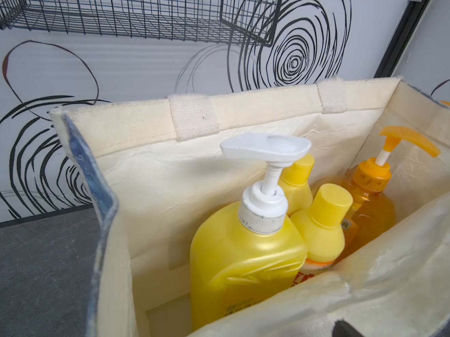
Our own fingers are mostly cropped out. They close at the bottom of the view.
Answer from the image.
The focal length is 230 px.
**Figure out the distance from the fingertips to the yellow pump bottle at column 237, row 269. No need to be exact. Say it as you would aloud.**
seventy-five millimetres

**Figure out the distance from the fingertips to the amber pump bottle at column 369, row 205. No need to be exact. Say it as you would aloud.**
two hundred forty-eight millimetres

